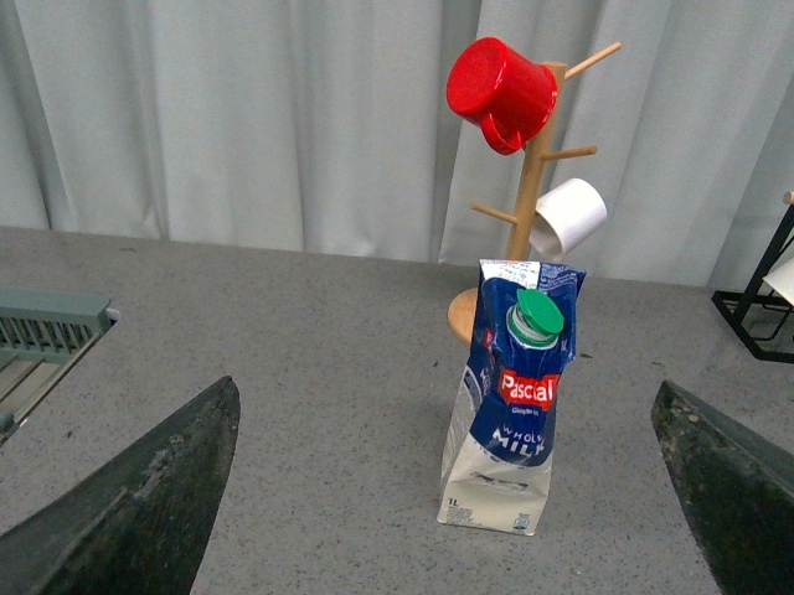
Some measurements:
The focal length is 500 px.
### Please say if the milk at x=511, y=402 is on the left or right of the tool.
Right.

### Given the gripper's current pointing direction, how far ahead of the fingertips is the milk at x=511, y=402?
13.7 centimetres.

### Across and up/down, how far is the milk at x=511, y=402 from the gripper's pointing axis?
5.6 centimetres right, 11.8 centimetres down.

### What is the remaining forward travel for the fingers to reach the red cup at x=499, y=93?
35.0 centimetres.

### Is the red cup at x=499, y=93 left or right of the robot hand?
Right.

